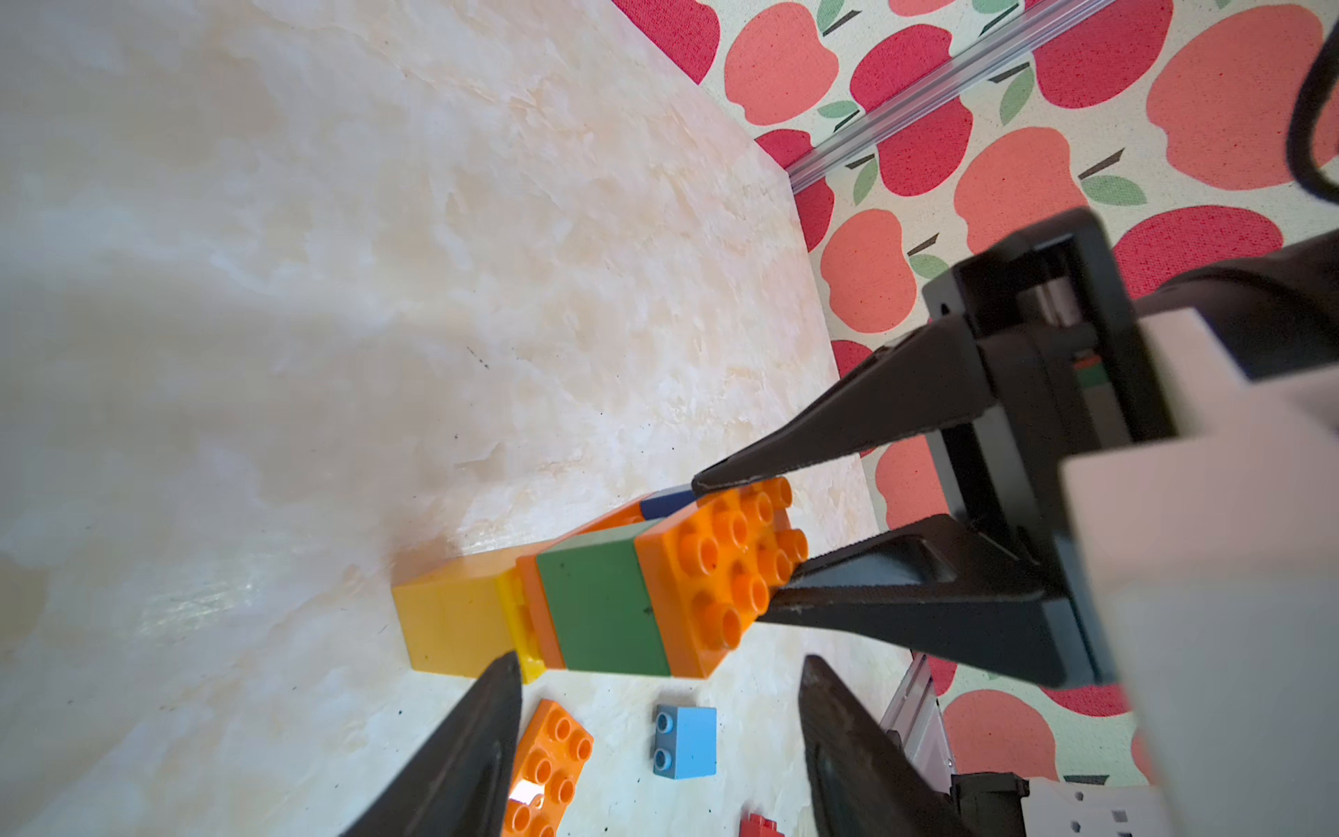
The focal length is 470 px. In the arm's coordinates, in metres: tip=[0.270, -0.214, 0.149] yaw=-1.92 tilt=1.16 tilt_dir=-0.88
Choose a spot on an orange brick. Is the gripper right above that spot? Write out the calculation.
Orange brick: at (722, 550)
Going straight down, the gripper lands at: (382, 662)
Error right in the image ~ 0.013 m
Error up in the image ~ 0.024 m
Image right, in the arm's axes = (cos(yaw), sin(yaw)) = (cos(-1.92), sin(-1.92)) = (-0.342, -0.940)
Image up, in the arm's axes = (-sin(yaw), cos(yaw)) = (0.940, -0.342)
Move = error right * image right + error up * image up = 0.013 * (-0.342, -0.940) + 0.024 * (0.940, -0.342) = (0.018, -0.020) m
Goal = tip + move = (0.270, -0.214) + (0.018, -0.020) = (0.288, -0.234) m
Distance to move = sqrt(0.018**2 + (-0.020)**2) = 0.027 m
Lined up (within 0.02 m)? 0.027 >= 0.02, so no
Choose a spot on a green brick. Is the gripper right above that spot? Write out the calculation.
Green brick: at (597, 594)
Going straight down, the gripper lands at: (382, 662)
Error right in the image ~ 0.003 m
Error up in the image ~ 0.016 m
Image right, in the arm's axes = (cos(yaw), sin(yaw)) = (cos(-1.92), sin(-1.92)) = (-0.342, -0.940)
Image up, in the arm's axes = (-sin(yaw), cos(yaw)) = (0.940, -0.342)
Move = error right * image right + error up * image up = 0.003 * (-0.342, -0.940) + 0.016 * (0.940, -0.342) = (0.014, -0.008) m
Goal = tip + move = (0.270, -0.214) + (0.014, -0.008) = (0.284, -0.222) m
Distance to move = sqrt(0.014**2 + (-0.008)**2) = 0.016 m
Lined up (within 0.02 m)? 0.016 < 0.02, so yes
